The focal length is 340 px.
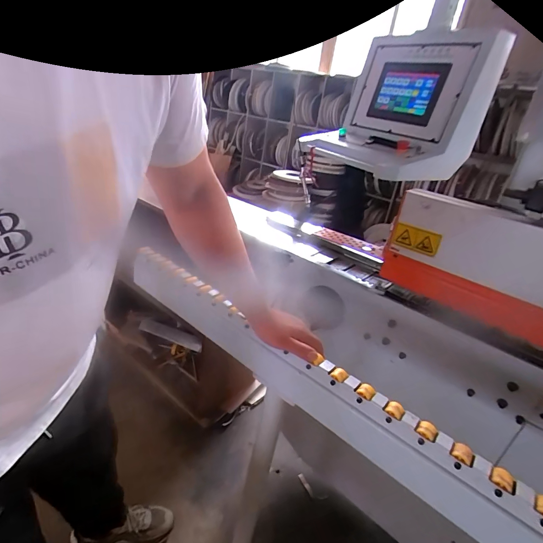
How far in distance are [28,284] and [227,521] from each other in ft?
4.006

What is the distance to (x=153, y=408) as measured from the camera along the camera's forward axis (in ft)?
4.580

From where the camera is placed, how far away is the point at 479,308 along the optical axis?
28.70 inches

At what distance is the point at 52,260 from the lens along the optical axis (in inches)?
10.29

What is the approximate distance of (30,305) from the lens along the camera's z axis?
0.869ft

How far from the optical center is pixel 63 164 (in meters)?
0.235

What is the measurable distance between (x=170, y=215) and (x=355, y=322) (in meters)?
0.622

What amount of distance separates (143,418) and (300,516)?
690 millimetres

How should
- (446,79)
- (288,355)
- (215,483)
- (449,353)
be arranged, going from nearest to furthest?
(288,355), (449,353), (446,79), (215,483)

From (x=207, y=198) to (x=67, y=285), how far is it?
0.270 m

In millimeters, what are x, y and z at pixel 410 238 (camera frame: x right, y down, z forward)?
(334, -80, 810)

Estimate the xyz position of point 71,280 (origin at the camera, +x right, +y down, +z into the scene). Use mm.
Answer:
(-171, 8, 288)

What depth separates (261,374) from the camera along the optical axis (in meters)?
0.647

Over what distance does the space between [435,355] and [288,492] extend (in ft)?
2.695

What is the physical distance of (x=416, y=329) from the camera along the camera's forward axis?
824 millimetres

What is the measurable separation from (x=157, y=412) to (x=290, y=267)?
875mm

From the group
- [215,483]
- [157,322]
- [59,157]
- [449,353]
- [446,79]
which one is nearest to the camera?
[59,157]

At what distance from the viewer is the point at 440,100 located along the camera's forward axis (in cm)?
110.1

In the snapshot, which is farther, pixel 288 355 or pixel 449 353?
pixel 449 353

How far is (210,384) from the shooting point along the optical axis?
1.496 metres

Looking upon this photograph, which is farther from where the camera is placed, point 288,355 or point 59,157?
point 288,355

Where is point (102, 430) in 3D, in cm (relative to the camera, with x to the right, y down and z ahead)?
(-55.1, 52.0, 109.9)

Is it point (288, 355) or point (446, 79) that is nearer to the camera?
point (288, 355)
